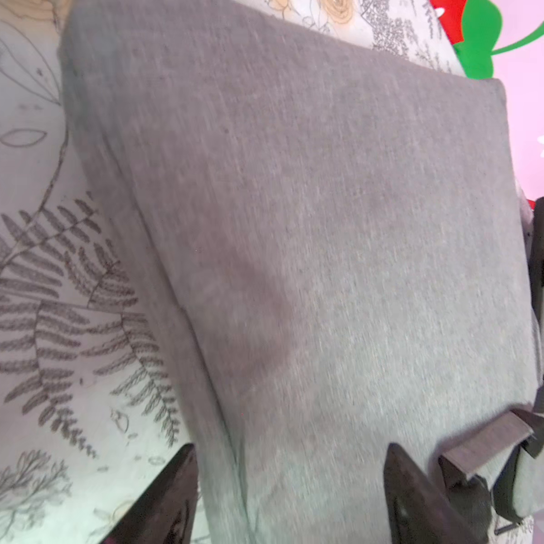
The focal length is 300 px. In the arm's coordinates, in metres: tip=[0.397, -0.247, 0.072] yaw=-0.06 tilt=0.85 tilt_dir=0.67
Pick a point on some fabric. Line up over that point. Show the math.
Fabric: pixel (288, 159)
Going straight down, the gripper lands at: (212, 405)
Gap right in the picture ≈ 0.017 m
Gap up in the picture ≈ 0.101 m
Picture right, in the arm's axes = (cos(yaw), sin(yaw)) = (cos(-0.06), sin(-0.06)) = (0.998, -0.060)
Picture up, in the arm's axes = (-sin(yaw), cos(yaw)) = (0.060, 0.998)
Move = gap right × picture right + gap up × picture up = 0.017 × (0.998, -0.060) + 0.101 × (0.060, 0.998) = (0.023, 0.100) m
New position = tip + move = (0.397, -0.247) + (0.023, 0.100) = (0.420, -0.147) m
Distance to move = √(0.023² + 0.100²) = 0.103 m
Already lined up (within 0.02 m)? 0.103 ≥ 0.02, so no
